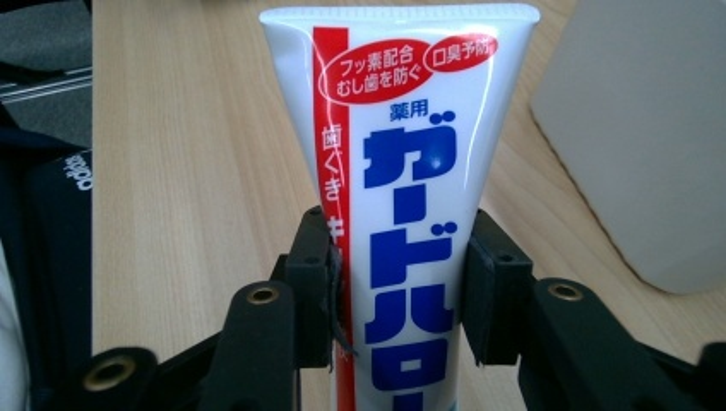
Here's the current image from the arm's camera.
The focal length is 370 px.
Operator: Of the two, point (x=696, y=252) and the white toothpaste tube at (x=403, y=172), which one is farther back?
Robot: Given point (x=696, y=252) and the white toothpaste tube at (x=403, y=172), the farther one from the lens is point (x=696, y=252).
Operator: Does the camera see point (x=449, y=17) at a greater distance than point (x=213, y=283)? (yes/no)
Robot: no
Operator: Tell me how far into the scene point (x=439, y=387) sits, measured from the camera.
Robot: Seen from the camera, point (x=439, y=387) lies at a depth of 91 millimetres.
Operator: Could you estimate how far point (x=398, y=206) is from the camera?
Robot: Point (x=398, y=206) is at a depth of 76 millimetres.
